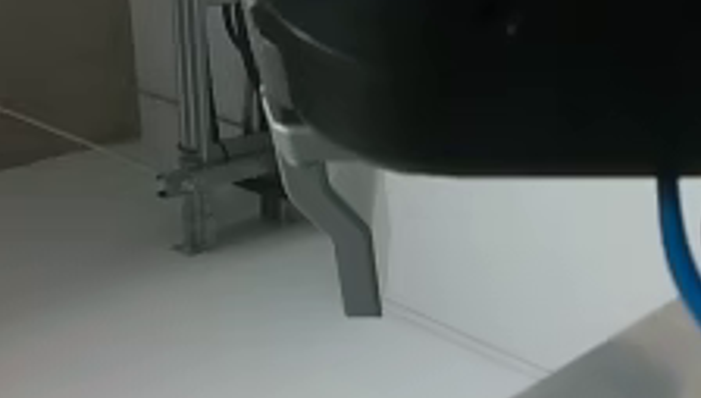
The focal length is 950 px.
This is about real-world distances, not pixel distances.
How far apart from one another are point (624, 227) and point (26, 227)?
4.318ft

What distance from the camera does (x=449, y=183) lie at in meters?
1.553

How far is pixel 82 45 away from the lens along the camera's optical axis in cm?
249.3

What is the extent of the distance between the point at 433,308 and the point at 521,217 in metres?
0.278

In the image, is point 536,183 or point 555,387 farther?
point 536,183

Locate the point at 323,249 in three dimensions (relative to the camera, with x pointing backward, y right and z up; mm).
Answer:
(-1998, -55, -104)

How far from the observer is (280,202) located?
2089 millimetres

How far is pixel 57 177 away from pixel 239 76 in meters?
0.627

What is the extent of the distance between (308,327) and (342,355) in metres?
0.117

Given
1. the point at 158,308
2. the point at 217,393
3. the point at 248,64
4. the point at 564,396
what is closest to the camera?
the point at 564,396

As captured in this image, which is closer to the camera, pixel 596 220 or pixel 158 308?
pixel 596 220

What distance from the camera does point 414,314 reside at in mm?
1684

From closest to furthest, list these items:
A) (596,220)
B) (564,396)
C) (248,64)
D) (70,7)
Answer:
(564,396) → (596,220) → (248,64) → (70,7)

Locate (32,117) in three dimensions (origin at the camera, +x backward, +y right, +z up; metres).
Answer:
(-2.462, -0.762, 0.194)

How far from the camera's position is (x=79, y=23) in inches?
97.25

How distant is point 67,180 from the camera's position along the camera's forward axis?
2.366 metres

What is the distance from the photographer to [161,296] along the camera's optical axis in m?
1.796

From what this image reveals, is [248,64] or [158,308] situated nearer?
[158,308]

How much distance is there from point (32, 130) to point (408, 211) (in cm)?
121.5

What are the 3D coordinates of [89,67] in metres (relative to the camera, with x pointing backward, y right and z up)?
(-2.515, -0.644, 0.325)

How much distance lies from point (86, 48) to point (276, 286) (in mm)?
995

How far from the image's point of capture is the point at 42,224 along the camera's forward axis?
2116mm

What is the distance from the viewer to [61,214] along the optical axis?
2.167 meters
